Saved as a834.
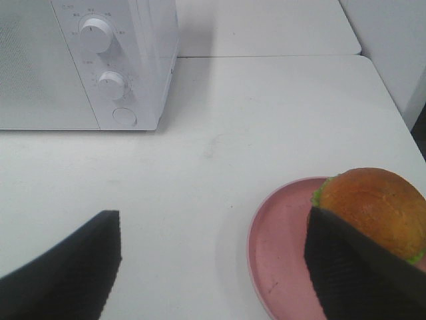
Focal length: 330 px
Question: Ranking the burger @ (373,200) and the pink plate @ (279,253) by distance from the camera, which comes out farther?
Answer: pink plate

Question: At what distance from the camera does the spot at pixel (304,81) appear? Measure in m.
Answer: 0.641

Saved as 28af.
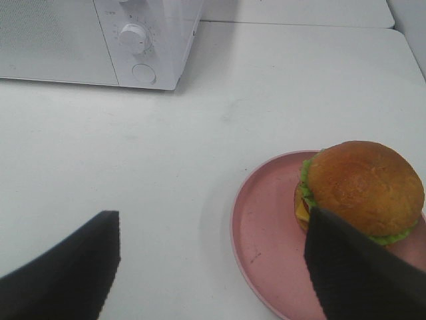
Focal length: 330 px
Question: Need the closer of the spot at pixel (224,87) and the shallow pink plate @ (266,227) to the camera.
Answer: shallow pink plate @ (266,227)

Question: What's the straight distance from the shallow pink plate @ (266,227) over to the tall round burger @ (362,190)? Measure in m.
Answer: 0.122

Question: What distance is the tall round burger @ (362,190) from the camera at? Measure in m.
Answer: 0.307

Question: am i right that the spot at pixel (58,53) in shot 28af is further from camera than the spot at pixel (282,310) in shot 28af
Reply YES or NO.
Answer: YES

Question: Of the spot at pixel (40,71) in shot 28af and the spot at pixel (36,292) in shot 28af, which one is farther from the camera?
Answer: spot at pixel (40,71) in shot 28af

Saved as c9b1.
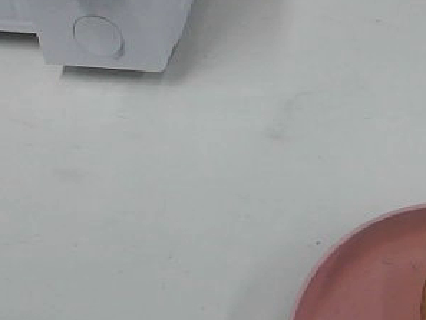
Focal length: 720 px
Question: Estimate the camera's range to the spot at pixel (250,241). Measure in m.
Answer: 0.445

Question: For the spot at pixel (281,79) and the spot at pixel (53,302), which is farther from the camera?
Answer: spot at pixel (281,79)

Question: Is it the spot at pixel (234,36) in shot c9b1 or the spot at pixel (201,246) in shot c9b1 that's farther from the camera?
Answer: spot at pixel (234,36) in shot c9b1

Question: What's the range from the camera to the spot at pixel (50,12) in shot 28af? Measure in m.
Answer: 0.457

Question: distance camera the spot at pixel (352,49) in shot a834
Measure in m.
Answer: 0.709

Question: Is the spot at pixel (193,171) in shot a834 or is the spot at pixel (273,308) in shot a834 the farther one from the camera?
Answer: spot at pixel (193,171) in shot a834

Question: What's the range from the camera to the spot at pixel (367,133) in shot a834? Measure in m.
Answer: 0.539

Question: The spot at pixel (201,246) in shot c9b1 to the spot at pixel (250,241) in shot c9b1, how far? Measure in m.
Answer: 0.031

